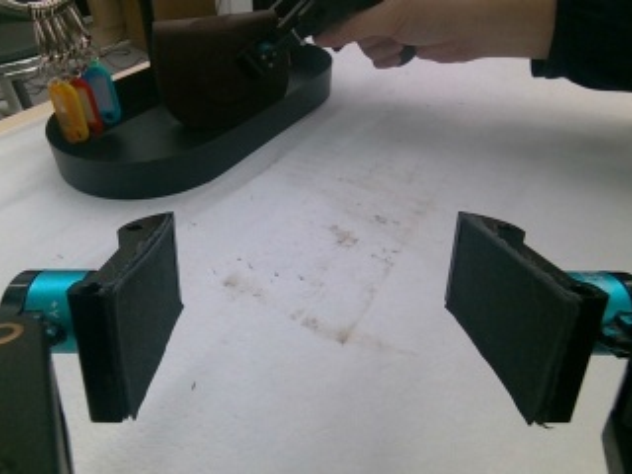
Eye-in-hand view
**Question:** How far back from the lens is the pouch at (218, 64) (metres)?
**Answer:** The camera is 0.323 metres from the pouch at (218, 64).

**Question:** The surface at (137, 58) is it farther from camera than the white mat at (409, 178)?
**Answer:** Yes

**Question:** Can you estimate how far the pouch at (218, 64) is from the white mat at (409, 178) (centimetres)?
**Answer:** It comes to 16.9 centimetres.

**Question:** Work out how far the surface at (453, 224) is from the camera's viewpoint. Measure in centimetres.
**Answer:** It's 28.3 centimetres away.

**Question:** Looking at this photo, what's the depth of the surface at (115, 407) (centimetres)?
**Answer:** Close to 7.4 centimetres.

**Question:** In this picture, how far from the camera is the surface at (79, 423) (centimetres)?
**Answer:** Around 17.1 centimetres.

